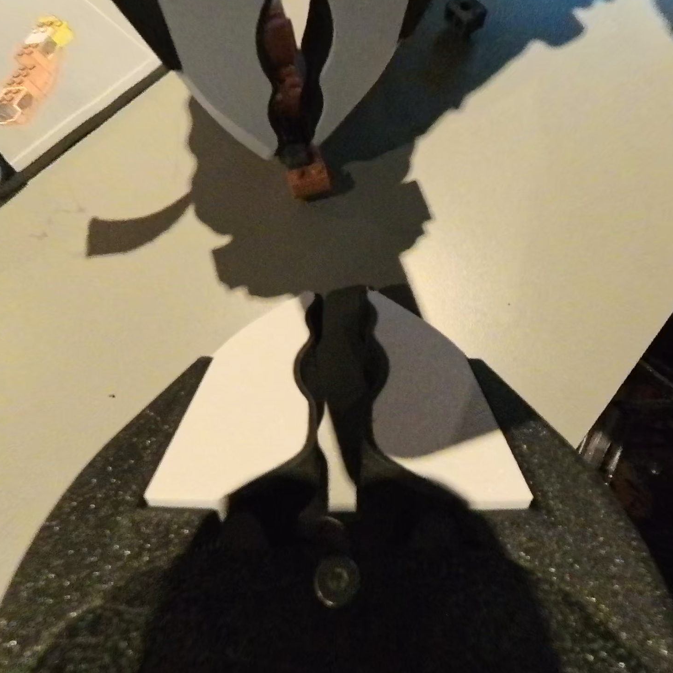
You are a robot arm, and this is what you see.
For this image, determine the depth of the spot at pixel [343, 398].
14 cm or so.
For this image, determine the depth of the spot at pixel [355, 595].
5 cm or so.
For this image, determine the depth of the spot at pixel [40, 495].
14 cm or so.
For this image, determine the depth of the spot at pixel [21, 553].
14 cm or so.
For this image, determine the depth of the spot at pixel [407, 392].
8 cm or so.
